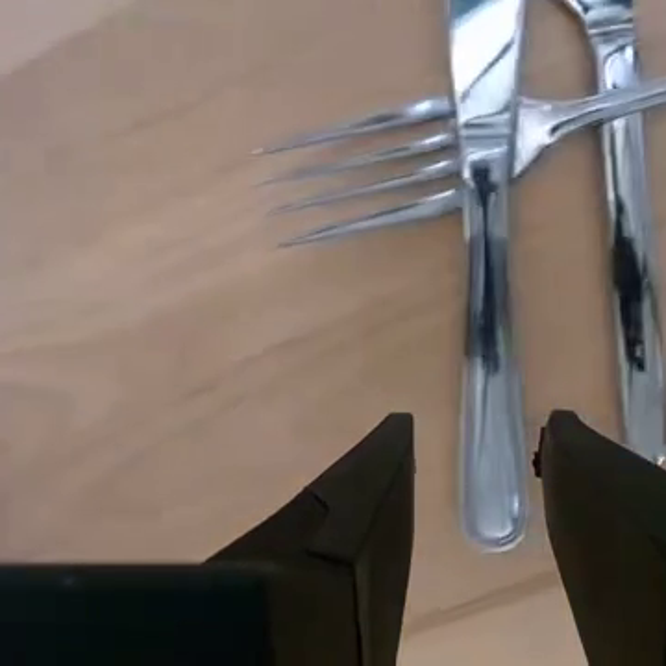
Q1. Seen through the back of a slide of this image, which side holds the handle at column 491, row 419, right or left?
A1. Left

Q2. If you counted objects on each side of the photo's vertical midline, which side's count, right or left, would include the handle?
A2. Right

